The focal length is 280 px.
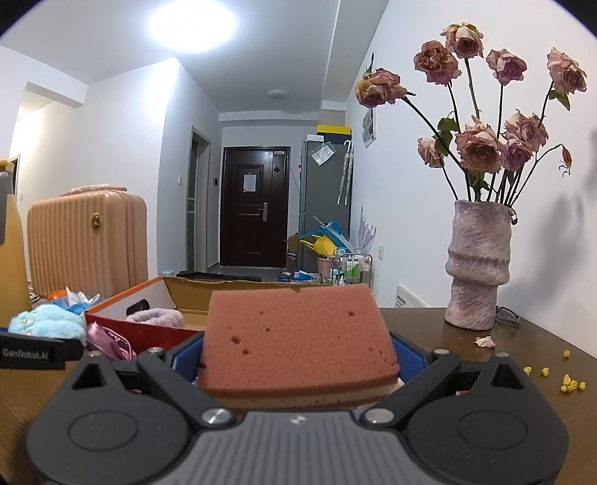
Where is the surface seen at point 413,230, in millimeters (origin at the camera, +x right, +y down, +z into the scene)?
(563, -195, 1290)

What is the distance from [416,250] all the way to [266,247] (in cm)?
364.8

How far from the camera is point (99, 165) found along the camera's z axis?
2311 millimetres

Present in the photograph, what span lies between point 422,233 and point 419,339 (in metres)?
0.882

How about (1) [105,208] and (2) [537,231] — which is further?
(2) [537,231]

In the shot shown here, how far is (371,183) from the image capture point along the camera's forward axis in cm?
207.9

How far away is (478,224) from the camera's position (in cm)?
40.8

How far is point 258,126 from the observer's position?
4234 mm

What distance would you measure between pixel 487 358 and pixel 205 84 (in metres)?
3.991

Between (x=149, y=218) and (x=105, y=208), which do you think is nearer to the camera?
(x=105, y=208)

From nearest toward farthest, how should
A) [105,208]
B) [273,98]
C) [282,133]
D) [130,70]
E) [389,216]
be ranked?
1. [105,208]
2. [389,216]
3. [130,70]
4. [273,98]
5. [282,133]

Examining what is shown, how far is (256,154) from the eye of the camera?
4.381m

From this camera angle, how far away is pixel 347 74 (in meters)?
2.451

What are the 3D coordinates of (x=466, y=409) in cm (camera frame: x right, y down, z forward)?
(4.0, 3.3, 5.1)

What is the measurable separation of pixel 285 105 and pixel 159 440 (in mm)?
4520

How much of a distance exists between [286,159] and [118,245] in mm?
4350

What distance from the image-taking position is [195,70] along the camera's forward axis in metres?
2.532

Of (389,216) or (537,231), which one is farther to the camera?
(389,216)

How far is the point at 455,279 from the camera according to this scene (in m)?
0.480

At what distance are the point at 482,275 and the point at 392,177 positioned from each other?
4.407 ft

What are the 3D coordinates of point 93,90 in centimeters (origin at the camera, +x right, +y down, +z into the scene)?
(-252.5, -219.8, 214.0)

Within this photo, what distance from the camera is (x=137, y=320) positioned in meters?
0.321

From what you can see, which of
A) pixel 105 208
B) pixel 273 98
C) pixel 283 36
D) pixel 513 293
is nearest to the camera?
pixel 105 208
